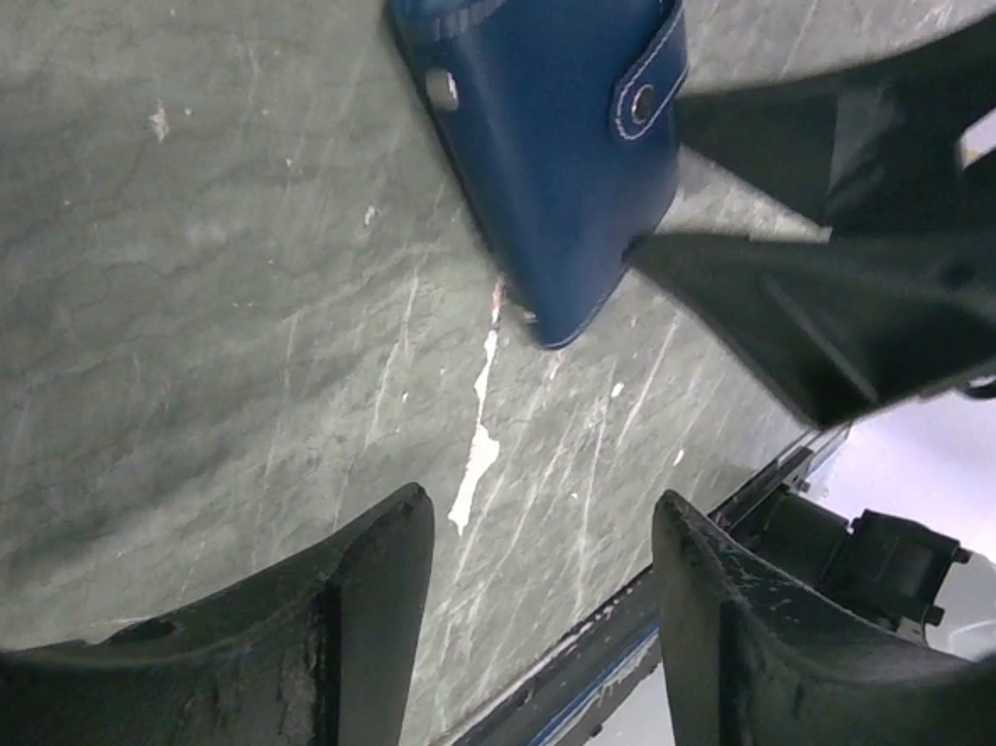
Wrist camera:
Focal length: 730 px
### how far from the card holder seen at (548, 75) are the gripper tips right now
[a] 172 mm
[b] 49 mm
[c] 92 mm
[c]

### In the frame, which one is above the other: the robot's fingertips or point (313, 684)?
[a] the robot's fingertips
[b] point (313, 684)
[a]

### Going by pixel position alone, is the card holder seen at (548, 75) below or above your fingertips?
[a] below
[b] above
[b]

